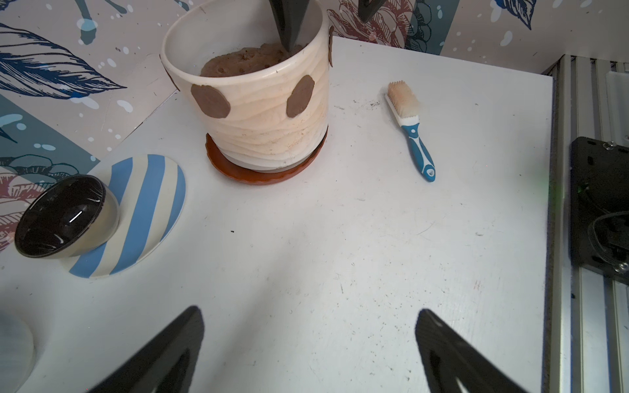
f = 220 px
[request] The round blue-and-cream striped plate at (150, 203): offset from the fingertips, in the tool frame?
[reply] 26 cm to the left, 9 cm down, 25 cm forward
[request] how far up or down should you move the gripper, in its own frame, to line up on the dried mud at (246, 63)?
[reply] 10 cm up
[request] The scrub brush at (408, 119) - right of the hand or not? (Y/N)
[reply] Y
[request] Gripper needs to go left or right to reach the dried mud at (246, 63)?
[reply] Left
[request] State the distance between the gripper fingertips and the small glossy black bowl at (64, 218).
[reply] Approx. 42 cm
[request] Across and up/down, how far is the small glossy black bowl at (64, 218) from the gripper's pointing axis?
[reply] 36 cm to the left, 9 cm down
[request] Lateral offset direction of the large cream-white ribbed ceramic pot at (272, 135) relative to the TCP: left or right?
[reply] Left
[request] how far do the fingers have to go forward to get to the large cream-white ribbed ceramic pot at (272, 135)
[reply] Approx. 20 cm
